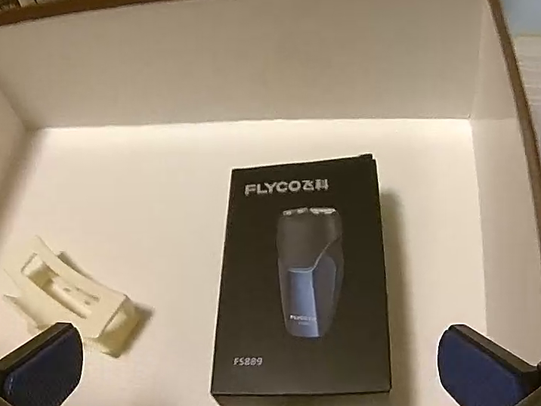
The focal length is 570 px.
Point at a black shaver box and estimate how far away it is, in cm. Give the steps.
Location: (301, 317)
Edges: (220, 287), (385, 285)
Span in pixels = √((385 - 220)² + (287 - 285)²) = 165 px
Physical span ≈ 7.7 cm
Distance from the camera = focal length · physical span / span in pixels = 570 · 7.7 / 165 = 26.6 cm
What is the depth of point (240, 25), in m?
0.32
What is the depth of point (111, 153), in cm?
39.1
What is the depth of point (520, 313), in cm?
20.3
